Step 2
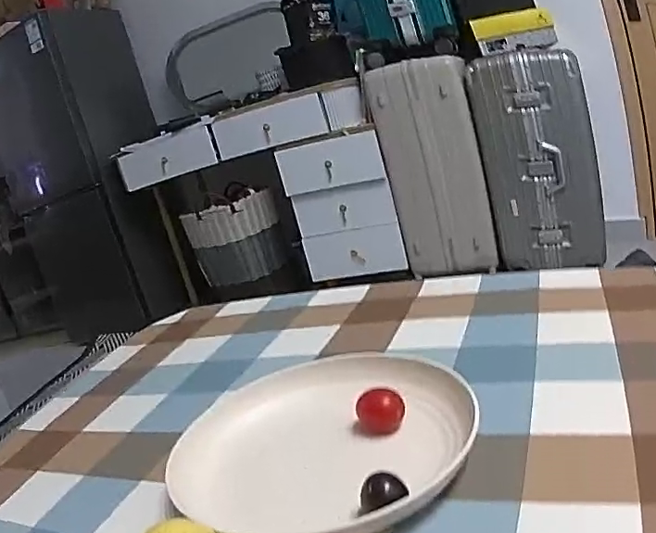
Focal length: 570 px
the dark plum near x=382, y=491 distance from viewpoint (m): 0.27
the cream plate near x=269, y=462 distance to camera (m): 0.35
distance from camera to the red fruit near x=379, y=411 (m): 0.35
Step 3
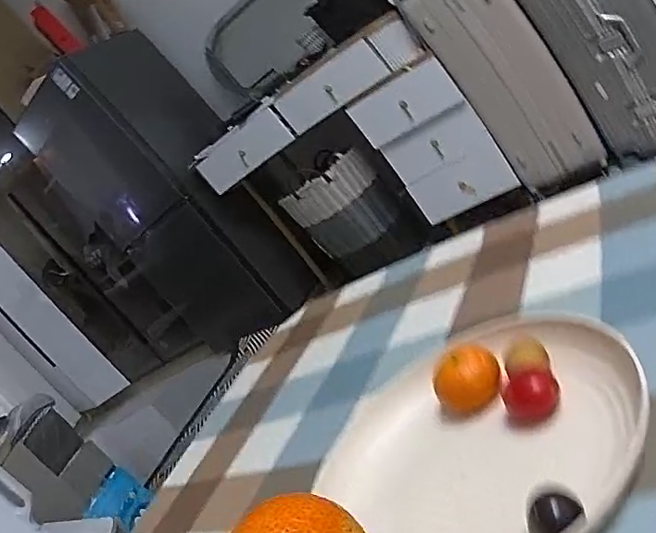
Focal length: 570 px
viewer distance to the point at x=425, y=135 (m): 1.77
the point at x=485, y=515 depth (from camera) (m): 0.25
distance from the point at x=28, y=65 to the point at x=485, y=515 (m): 2.90
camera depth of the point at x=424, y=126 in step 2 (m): 1.72
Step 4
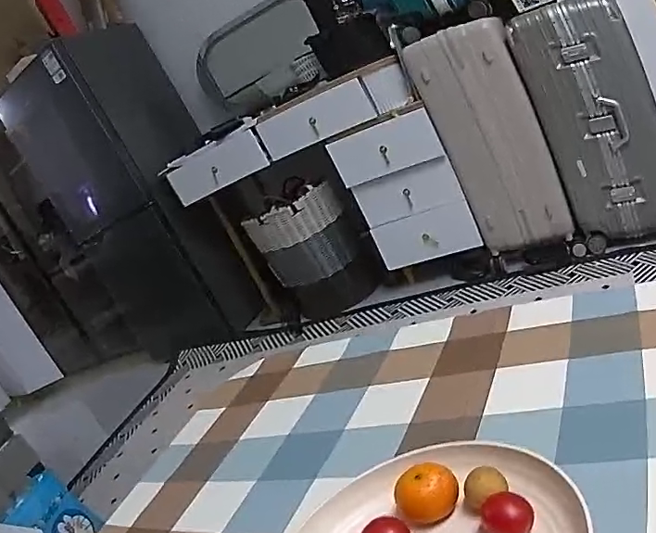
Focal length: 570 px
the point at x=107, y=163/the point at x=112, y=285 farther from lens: point at x=112, y=285
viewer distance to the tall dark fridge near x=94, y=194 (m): 2.20
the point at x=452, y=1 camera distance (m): 1.54
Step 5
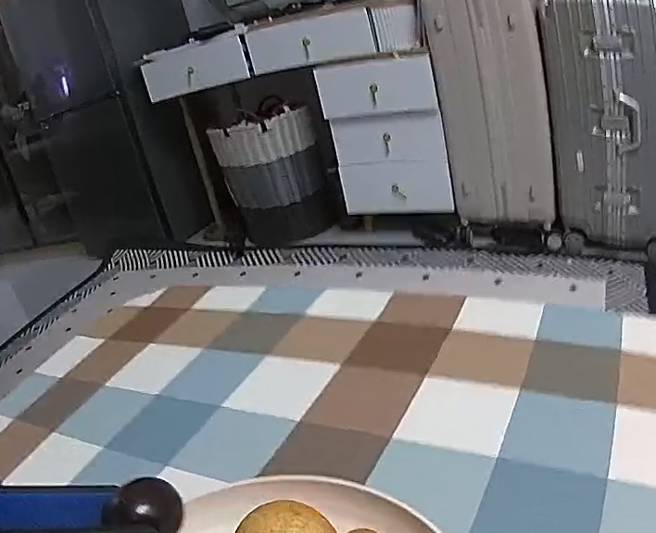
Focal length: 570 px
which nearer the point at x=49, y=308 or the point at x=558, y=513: point at x=558, y=513
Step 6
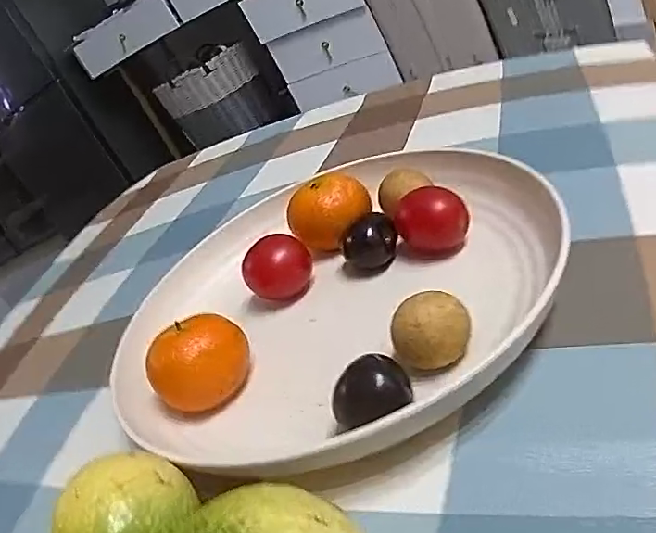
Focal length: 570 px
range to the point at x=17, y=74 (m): 1.87
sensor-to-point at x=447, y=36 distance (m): 1.55
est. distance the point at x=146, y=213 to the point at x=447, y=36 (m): 1.32
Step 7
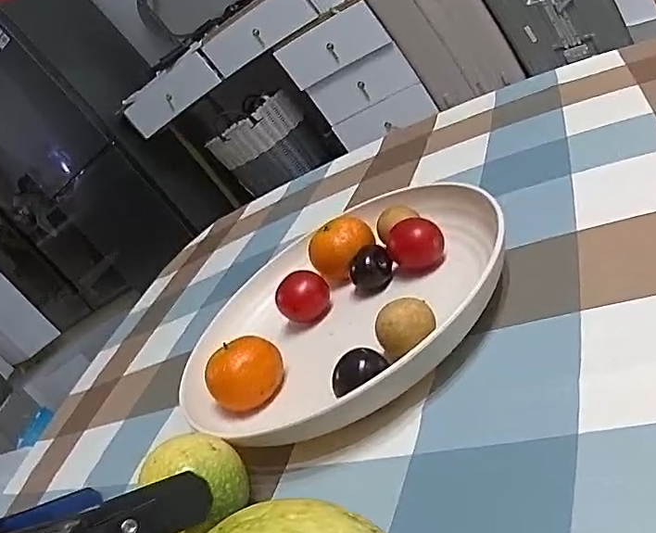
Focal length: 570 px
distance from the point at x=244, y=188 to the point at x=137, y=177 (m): 0.42
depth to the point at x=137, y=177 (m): 2.16
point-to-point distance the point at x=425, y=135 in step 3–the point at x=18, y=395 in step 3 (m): 2.96
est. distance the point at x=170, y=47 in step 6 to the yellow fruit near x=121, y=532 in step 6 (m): 2.34
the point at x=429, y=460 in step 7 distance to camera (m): 0.20
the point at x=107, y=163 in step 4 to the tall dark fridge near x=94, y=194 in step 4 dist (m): 0.18
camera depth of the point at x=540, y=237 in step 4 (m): 1.70
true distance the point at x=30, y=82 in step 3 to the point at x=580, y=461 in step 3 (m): 2.84
